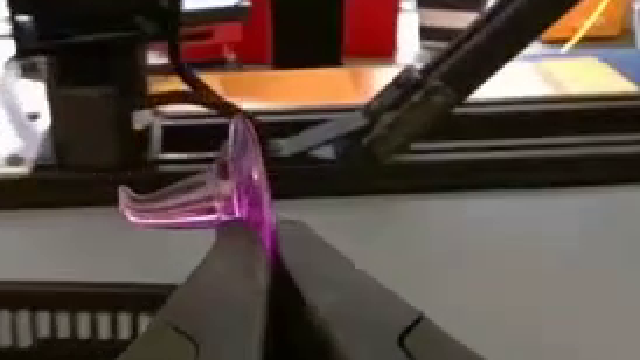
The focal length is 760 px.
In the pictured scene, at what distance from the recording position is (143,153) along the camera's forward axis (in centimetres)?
38.8

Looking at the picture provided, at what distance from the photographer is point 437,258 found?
34.5 cm

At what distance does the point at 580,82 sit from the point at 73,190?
1.072ft

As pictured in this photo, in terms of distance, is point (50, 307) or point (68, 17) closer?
point (50, 307)

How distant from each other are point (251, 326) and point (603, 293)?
28.2cm

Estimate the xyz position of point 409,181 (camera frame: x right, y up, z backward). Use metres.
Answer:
(0.043, 0.000, -0.394)

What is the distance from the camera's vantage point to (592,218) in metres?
0.379

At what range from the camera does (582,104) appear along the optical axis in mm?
455

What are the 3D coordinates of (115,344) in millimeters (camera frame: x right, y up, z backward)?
(-67, -54, -242)

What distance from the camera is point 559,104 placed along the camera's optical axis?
1.495 feet

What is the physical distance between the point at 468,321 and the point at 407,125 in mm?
109

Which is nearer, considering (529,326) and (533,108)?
(529,326)

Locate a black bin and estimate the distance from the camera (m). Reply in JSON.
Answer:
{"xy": [8, 337], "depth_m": 0.240}

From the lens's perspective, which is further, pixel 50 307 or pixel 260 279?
pixel 50 307

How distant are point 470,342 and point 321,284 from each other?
226mm

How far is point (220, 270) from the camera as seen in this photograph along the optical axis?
90 millimetres

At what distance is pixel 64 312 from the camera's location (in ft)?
0.778

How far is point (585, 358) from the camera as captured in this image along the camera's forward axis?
298 mm
